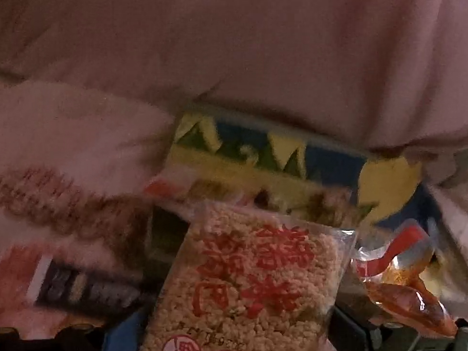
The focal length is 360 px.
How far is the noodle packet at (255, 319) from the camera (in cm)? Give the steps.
Physical size: about 6.8 cm
Edge pixels: (161, 291), (322, 340)
Size in pixels = sqrt((322 - 161)^2 + (340 - 291)^2) = 168 px
Depth = focal length * physical size / size in pixels = 360 * 6.8 / 168 = 14.6 cm
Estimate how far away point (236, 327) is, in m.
0.14
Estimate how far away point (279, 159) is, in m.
0.46
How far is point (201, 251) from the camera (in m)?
0.15
